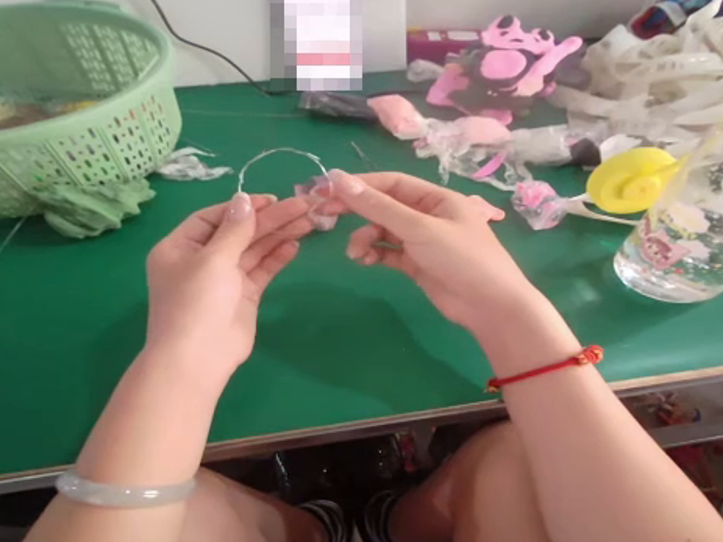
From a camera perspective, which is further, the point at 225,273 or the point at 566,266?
the point at 566,266

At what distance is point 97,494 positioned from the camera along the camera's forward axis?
21.3cm

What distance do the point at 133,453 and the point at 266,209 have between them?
0.18m

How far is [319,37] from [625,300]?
0.52 m

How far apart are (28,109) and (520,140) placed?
0.48 metres

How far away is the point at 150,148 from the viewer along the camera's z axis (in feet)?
1.46

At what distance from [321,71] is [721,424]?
3.744ft

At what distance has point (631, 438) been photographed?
0.705ft

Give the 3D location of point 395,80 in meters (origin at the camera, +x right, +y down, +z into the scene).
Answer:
(0.042, -0.289, 0.603)

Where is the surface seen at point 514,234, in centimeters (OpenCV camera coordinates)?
(12.5, -3.9, 40.0)

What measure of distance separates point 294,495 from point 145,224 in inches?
19.96

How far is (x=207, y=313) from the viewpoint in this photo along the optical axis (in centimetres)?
24.8

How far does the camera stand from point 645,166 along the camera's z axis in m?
0.37

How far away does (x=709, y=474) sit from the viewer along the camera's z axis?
2.898 ft

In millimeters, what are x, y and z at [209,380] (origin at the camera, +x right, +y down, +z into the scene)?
(-74, 72, 244)

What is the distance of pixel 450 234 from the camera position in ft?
0.80

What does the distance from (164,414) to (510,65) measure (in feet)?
1.64

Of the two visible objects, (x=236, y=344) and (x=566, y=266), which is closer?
(x=236, y=344)

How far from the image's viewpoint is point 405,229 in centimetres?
24.9

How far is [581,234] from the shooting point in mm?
396
